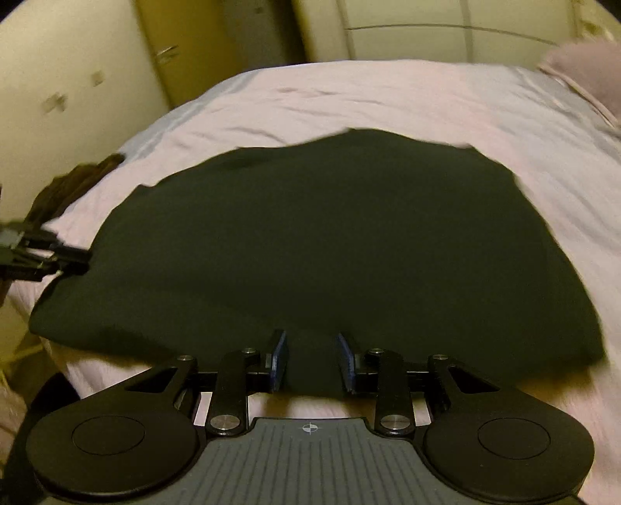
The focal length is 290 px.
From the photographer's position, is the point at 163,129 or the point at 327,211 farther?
the point at 163,129

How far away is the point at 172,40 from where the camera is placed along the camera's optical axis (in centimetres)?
145.7

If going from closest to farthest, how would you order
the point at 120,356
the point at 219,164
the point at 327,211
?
the point at 120,356
the point at 327,211
the point at 219,164

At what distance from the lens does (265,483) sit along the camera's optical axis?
39 millimetres

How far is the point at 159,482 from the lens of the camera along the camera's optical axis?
35 mm

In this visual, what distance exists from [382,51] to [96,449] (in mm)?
2349

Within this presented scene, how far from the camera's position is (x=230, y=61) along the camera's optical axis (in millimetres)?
2012

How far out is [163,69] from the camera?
151.0 cm

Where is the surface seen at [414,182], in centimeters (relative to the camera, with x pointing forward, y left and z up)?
(23.8, -9.8, 7.7)

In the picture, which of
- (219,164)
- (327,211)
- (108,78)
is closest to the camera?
(327,211)

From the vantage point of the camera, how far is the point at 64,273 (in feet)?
0.91

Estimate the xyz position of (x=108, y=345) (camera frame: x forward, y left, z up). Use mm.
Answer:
(170, 144, -56)

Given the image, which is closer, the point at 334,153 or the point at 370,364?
the point at 370,364

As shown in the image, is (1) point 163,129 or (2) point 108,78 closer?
(1) point 163,129

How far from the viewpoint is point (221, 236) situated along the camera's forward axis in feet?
0.79

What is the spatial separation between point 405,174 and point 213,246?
18.4 cm

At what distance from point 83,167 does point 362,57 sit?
198.7 centimetres

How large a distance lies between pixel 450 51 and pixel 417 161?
2.00m

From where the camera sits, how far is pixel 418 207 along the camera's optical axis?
21.7cm

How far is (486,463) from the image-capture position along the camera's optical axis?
0.123 feet

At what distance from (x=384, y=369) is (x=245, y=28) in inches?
137.11

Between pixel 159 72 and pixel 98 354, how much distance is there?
7.174 feet

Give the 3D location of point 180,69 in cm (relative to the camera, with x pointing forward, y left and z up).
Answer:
(162.3, 92.4, 147.9)
